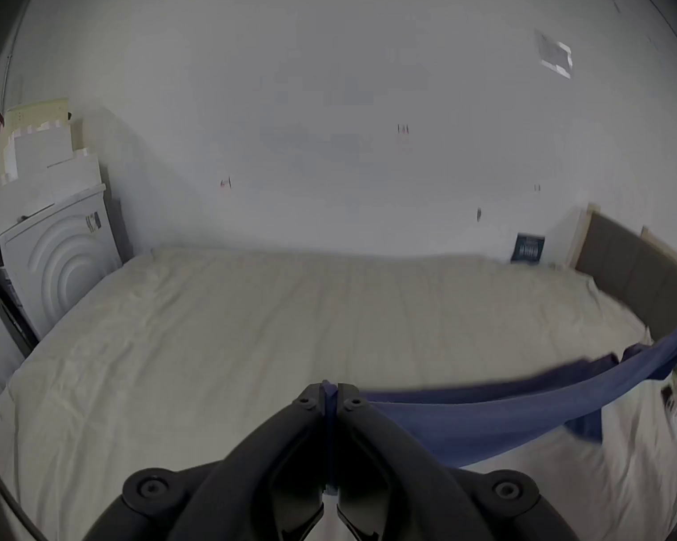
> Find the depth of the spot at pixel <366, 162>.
819mm.
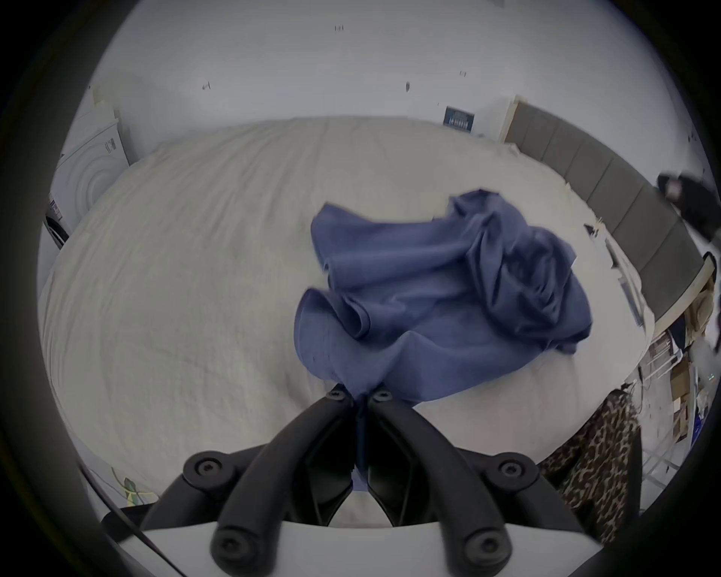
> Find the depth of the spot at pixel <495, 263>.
187mm.
